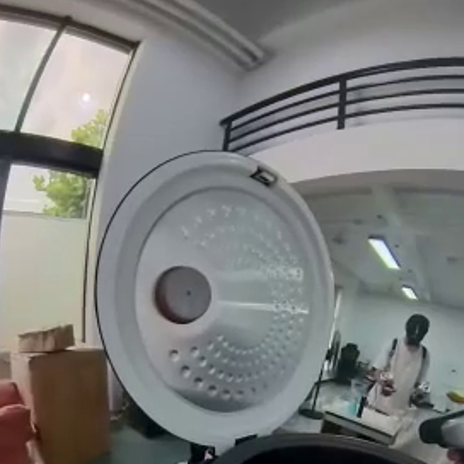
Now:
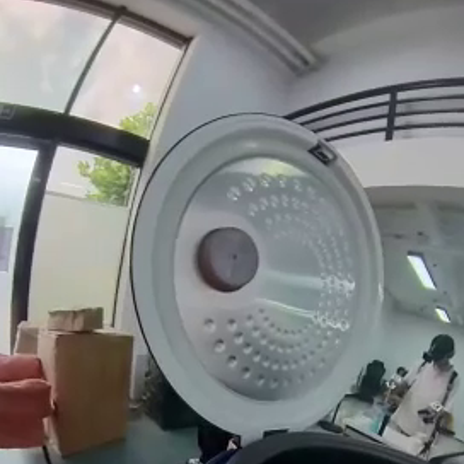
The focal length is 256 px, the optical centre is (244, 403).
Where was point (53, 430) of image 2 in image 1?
[38, 453]
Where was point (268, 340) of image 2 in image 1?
[229, 358]
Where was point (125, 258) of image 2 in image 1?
[88, 272]
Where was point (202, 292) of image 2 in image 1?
[163, 327]
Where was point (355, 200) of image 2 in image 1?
[300, 217]
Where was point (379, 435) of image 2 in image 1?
[358, 417]
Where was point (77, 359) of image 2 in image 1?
[52, 379]
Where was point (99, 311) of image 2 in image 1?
[69, 328]
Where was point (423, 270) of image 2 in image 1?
[386, 251]
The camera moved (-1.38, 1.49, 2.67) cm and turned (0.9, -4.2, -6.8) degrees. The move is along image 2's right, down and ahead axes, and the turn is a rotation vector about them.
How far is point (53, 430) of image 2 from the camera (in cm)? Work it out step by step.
Match in image 1: (38, 453)
Lens distortion: too large to triangulate
Estimated depth ≈ 140.7 cm
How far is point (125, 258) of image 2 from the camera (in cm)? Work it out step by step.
Match in image 1: (88, 272)
Lens distortion: too large to triangulate
Estimated depth ≈ 224.9 cm
